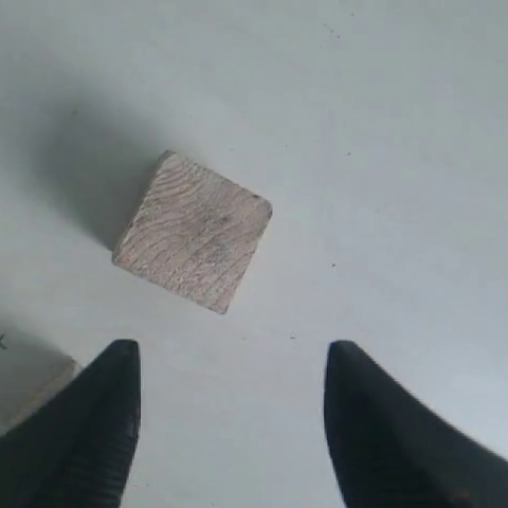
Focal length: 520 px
I'm trying to aim at the smallest cube @ [192, 237] — tell me the sideways and up/down shift. Give it in cm.

1.4 centimetres left, 0.1 centimetres up.

Estimate the distance between the camera and the smallest cube @ [192, 237].
A) 9.2 centimetres
B) 20.0 centimetres

B

